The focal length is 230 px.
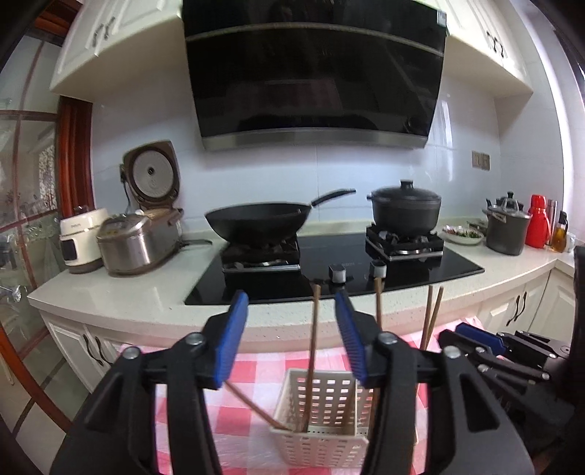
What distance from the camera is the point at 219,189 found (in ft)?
2.912

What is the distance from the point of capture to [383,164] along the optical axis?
0.888 m

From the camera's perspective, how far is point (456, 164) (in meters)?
0.894

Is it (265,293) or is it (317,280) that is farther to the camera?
(317,280)

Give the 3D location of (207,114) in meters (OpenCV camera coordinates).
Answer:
(-0.293, -0.436, 0.656)

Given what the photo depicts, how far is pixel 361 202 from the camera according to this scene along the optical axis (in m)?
0.936

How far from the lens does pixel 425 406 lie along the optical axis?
0.804 ft

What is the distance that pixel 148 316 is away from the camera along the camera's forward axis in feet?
1.291

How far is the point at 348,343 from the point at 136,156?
37.95 inches

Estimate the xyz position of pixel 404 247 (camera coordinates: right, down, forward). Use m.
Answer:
(0.327, 0.019, 0.596)

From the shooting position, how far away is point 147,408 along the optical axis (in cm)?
4.8

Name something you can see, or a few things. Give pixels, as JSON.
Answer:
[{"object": "loose chopstick", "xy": [313, 350]}]

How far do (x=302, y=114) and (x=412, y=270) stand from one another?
607 mm

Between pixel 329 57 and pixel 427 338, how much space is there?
769 mm

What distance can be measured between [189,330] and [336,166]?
0.795 m

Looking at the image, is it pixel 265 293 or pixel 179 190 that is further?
pixel 179 190

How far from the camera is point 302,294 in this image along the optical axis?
18.63 inches

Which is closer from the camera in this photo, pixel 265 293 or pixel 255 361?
pixel 255 361
